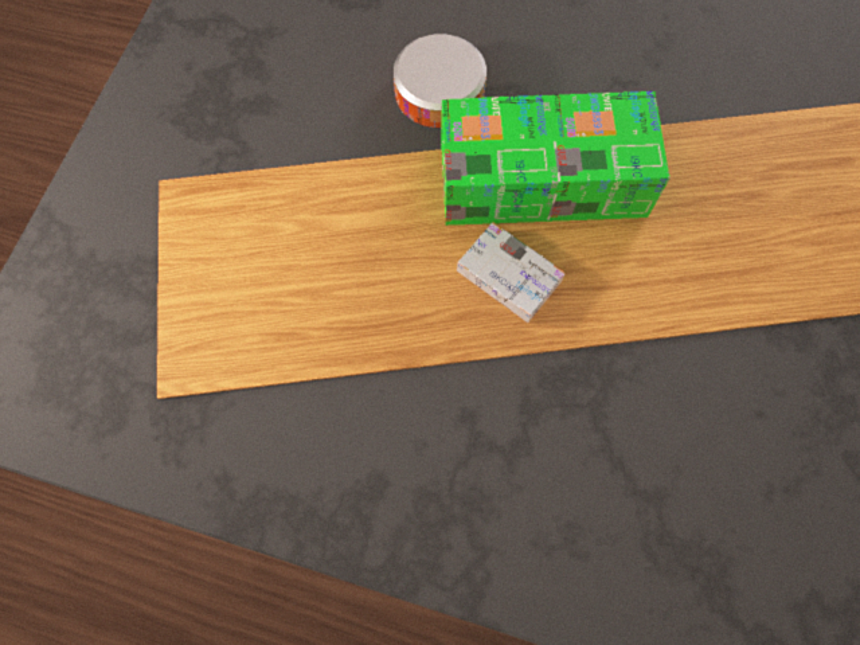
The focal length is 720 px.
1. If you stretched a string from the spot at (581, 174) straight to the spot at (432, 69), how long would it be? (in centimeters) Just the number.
18.0
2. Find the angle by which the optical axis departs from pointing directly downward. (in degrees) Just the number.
20
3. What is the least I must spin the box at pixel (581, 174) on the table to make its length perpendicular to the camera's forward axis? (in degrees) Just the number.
2
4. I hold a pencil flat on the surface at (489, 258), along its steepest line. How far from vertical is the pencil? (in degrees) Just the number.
90
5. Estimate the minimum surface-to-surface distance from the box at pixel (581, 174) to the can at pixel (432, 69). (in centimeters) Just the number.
1.7
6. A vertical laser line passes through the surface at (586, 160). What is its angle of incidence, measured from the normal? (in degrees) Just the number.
0
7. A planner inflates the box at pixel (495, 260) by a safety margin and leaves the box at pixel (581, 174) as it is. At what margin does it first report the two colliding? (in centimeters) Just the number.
0.7
